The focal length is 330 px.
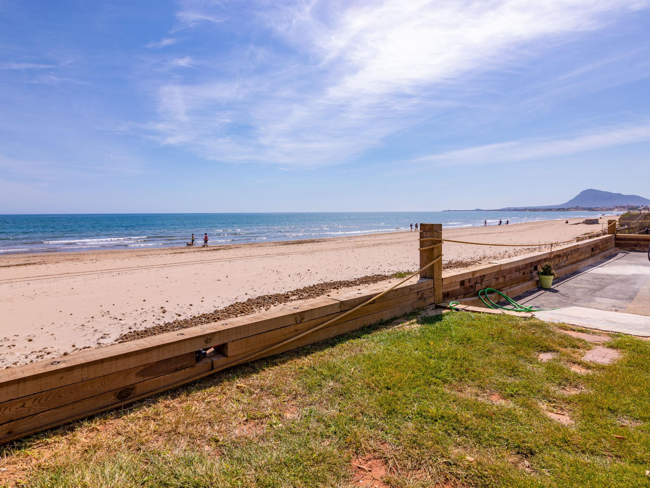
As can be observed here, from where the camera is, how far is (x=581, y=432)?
2.46m

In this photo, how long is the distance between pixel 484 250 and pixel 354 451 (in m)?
21.9

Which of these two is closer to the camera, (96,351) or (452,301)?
(96,351)

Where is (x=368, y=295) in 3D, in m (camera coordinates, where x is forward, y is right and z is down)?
(4.79, 0.63, 0.74)

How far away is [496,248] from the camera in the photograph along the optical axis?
23.9 meters

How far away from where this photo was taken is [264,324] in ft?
12.1

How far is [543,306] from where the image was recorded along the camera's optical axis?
23.4ft

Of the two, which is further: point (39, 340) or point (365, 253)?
point (365, 253)

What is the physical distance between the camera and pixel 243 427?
260 centimetres

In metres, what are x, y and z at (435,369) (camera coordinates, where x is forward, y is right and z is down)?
(3.44, 1.15, 1.30)

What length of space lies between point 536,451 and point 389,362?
151 cm

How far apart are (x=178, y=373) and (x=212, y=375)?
13.7 inches

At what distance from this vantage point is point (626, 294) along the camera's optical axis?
750cm

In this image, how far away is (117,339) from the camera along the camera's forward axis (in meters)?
6.32

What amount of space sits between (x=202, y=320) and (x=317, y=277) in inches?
244

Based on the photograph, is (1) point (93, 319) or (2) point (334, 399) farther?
(1) point (93, 319)

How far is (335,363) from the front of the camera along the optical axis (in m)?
3.59

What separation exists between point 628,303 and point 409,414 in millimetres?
6960

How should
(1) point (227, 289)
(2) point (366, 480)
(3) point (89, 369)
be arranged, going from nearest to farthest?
1. (2) point (366, 480)
2. (3) point (89, 369)
3. (1) point (227, 289)

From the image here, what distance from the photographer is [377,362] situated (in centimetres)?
357

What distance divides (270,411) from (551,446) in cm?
209

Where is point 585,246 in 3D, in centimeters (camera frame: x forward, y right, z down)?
(1166, 918, 8)

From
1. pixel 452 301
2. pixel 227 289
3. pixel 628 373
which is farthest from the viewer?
pixel 227 289
